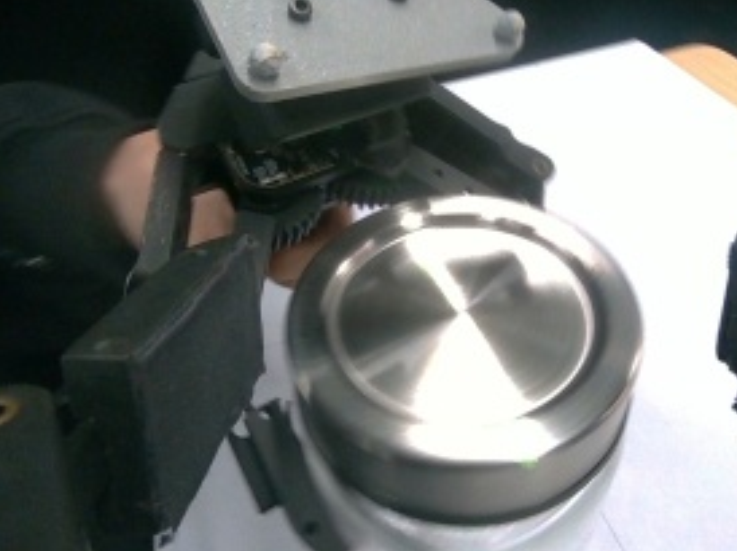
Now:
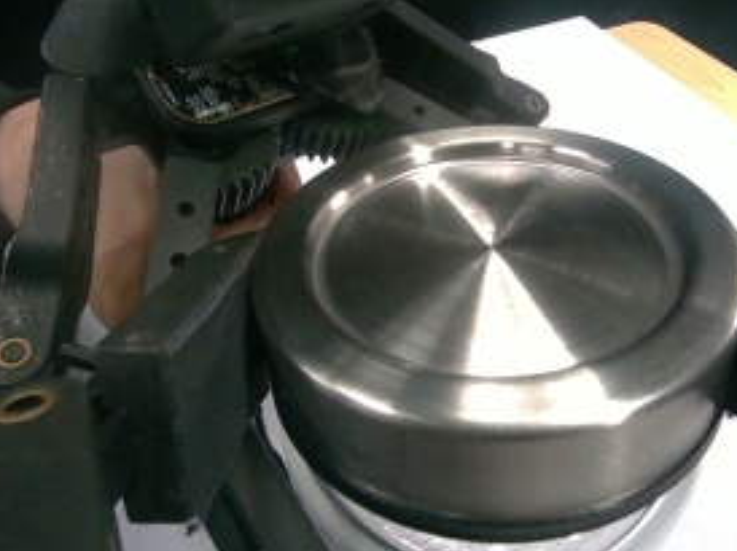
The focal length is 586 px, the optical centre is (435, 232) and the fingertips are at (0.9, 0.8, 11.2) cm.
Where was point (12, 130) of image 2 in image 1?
[130, 155]
